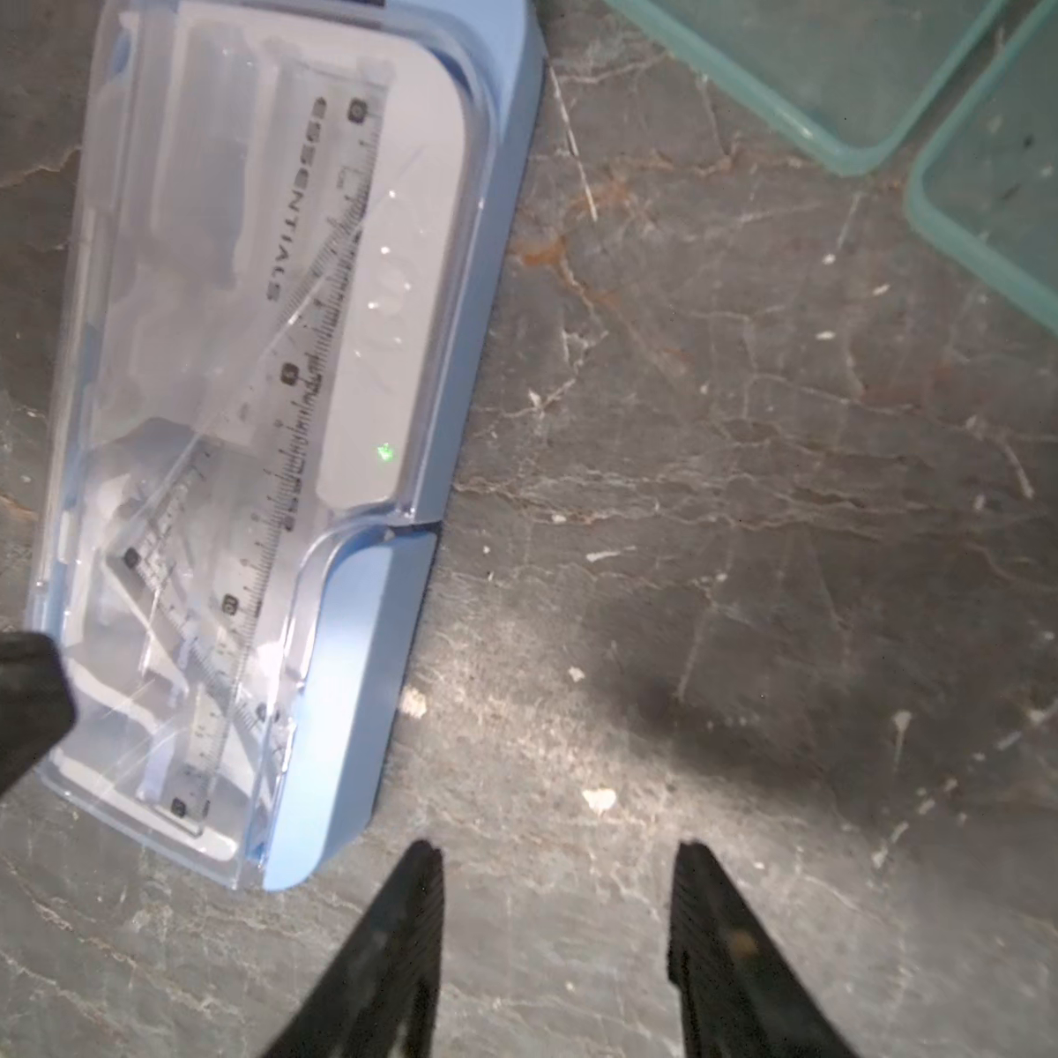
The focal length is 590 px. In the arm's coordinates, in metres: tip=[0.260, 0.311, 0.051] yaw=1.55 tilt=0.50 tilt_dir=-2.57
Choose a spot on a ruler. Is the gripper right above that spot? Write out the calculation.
Ruler: pixel (204, 556)
Spot straight below the gripper: (620, 763)
Error right in the image ~ -0.098 m
Error up in the image ~ 0.041 m
Image right, in the arm's axes = (cos(yaw), sin(yaw)) = (cos(1.55), sin(1.55)) = (0.021, 1.000)
Image up, in the arm's axes = (-sin(yaw), cos(yaw)) = (-1.000, 0.021)
Move = error right * image right + error up * image up = -0.098 * (0.021, 1.000) + 0.041 * (-1.000, 0.021) = (-0.043, -0.097) m
New position = tip + move = (0.260, 0.311) + (-0.043, -0.097) = (0.217, 0.214) m
Length of the move = sqrt((-0.043)**2 + (-0.097)**2) = 0.106 m
Lined up (within 0.02 m)? 0.106 >= 0.02, so no
